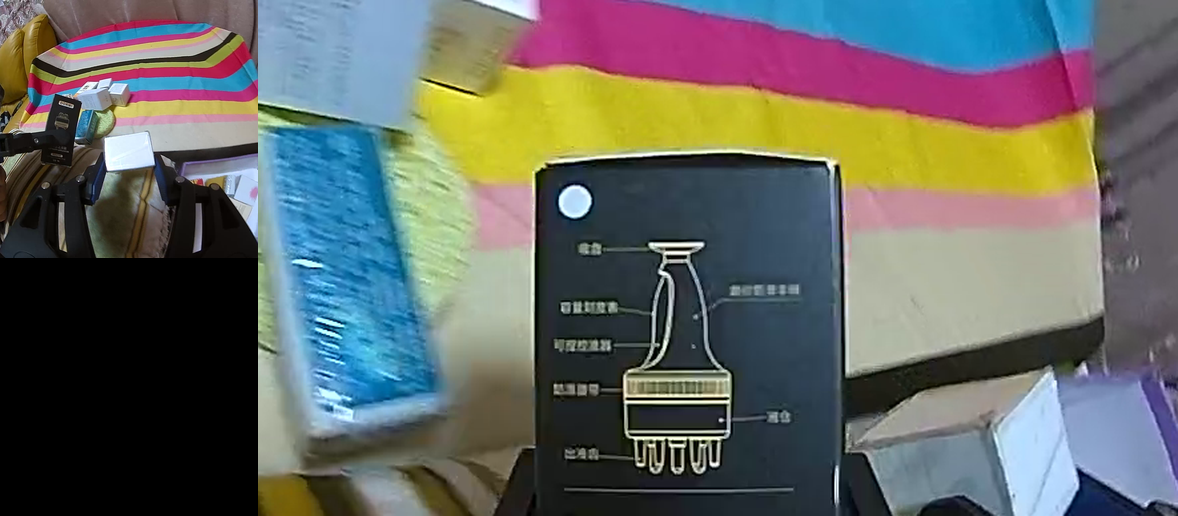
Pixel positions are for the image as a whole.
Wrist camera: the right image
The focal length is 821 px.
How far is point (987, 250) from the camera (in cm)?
40.3
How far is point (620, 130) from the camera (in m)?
0.28
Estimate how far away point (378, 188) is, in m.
0.17
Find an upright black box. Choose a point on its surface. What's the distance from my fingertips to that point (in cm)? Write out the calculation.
Where the fingertips would meet: pixel (687, 474), depth ~ 13.1 cm
Upright black box: pixel (689, 470), depth ~ 9.5 cm
Ahead = object depth - fingertip depth = 9.5 - 13.1 = -3.6 cm
Right of the fingertips ~ 0.0 cm
Down from the fingertips ~ -1.0 cm
Straight-line distance = sqrt(ahead**2 + right**2 + down**2) = sqrt((-3.6)**2 + 0.0**2 + (-1.0)**2) = 3.7 cm
